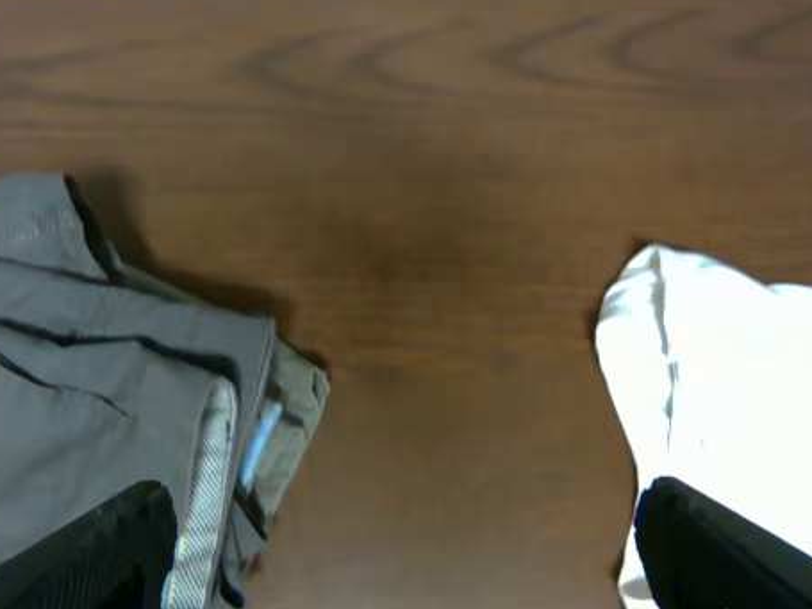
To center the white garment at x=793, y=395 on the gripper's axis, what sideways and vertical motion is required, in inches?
Right by 10 in, then down by 6 in
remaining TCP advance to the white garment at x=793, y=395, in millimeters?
About 236 mm
